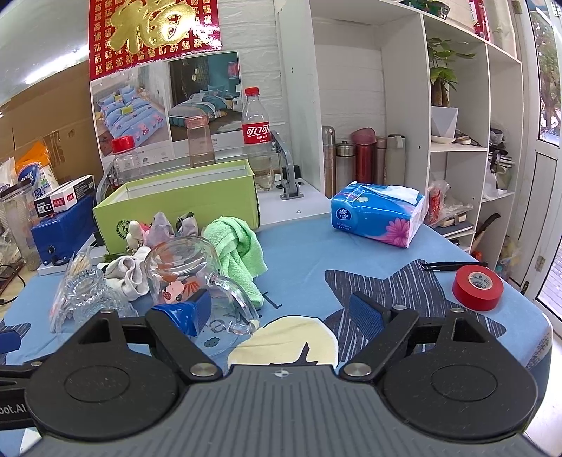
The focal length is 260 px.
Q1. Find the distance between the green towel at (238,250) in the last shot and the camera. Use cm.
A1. Roughly 30.7 centimetres.

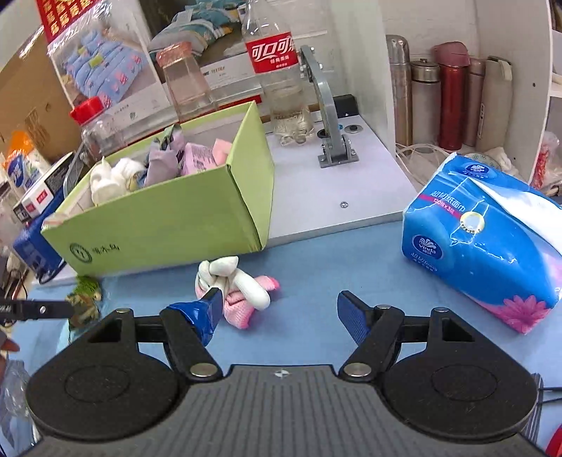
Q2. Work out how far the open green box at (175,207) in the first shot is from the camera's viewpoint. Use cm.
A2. Roughly 38.8 centimetres.

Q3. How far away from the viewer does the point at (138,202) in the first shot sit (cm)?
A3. Roughly 37.1 centimetres.

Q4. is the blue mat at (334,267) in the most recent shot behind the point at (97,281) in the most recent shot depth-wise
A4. No.

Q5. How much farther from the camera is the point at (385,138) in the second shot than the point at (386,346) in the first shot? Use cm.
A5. 24.4 centimetres.

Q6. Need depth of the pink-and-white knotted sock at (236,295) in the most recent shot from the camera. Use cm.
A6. Roughly 19.3 centimetres.

